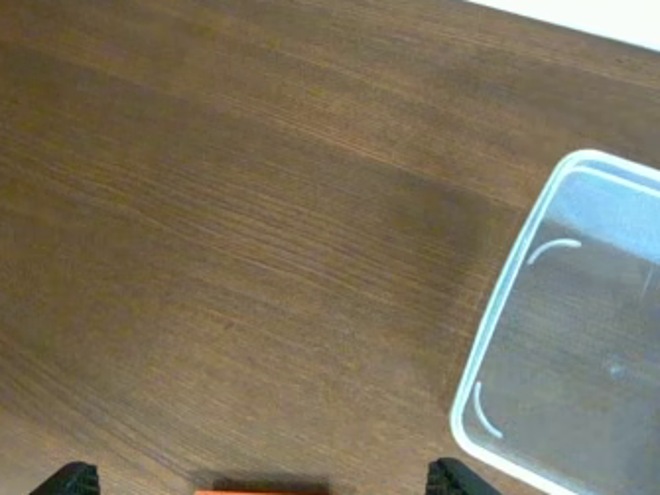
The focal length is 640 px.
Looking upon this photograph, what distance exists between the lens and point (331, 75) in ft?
1.678

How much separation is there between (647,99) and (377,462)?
1.073 ft

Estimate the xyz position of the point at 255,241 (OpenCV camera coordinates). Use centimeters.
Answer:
(-5.8, -0.4, 48.1)

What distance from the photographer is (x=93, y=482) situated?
0.296 feet

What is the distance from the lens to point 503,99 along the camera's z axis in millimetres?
498

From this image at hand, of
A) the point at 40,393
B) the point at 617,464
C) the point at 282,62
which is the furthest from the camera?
the point at 282,62

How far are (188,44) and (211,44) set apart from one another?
0.066ft

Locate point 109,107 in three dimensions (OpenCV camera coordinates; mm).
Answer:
(-183, -116, 517)

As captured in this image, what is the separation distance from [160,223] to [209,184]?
0.049 meters

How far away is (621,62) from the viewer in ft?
1.644

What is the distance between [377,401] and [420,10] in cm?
30.6

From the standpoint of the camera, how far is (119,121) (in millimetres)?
513

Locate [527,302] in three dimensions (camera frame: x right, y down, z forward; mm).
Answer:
(136, 39, 460)

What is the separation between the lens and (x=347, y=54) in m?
0.516

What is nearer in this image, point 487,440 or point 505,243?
point 487,440

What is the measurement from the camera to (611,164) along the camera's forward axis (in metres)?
0.482

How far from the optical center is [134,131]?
0.510 metres

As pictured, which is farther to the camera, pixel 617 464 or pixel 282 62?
pixel 282 62

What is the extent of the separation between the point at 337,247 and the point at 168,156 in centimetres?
15.4

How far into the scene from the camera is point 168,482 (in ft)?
1.446

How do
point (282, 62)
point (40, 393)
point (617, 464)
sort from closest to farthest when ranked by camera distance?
point (617, 464) < point (40, 393) < point (282, 62)

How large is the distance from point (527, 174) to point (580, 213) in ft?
0.151

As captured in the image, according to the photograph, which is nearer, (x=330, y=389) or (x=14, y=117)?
(x=330, y=389)
